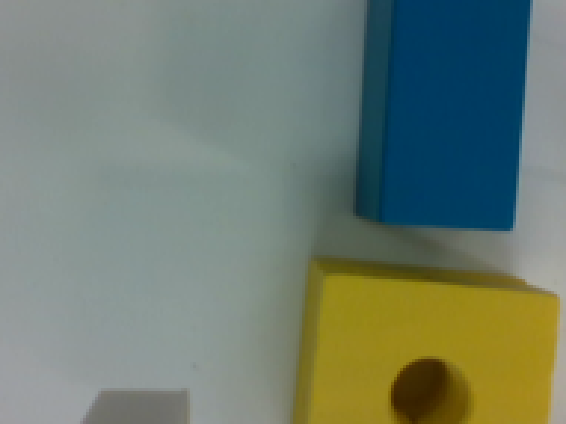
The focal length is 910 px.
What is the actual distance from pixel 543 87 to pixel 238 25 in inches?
2.94

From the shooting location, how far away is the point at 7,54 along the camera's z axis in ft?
0.697

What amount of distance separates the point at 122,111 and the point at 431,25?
0.075 meters

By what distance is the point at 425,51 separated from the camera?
7.56 inches

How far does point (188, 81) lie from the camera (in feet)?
0.708

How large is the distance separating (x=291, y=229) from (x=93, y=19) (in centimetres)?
6.9

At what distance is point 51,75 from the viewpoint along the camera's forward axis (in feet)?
0.700

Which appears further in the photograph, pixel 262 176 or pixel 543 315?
pixel 262 176

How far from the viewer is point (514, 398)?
0.646 feet

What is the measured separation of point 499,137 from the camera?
194mm

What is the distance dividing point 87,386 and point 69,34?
85 millimetres

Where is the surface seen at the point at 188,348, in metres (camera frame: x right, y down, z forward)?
(-0.023, 0.033, 0.221)

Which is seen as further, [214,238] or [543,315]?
[214,238]

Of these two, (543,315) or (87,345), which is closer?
(543,315)

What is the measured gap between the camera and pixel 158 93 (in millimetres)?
216

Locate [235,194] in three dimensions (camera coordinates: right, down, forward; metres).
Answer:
(-0.011, -0.004, 0.219)

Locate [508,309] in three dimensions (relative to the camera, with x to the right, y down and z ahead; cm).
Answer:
(4.7, 2.0, 19.6)

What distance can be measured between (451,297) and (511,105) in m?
0.042

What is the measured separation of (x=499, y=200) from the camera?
19.5 cm

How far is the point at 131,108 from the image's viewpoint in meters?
0.215

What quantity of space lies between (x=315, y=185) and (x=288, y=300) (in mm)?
29
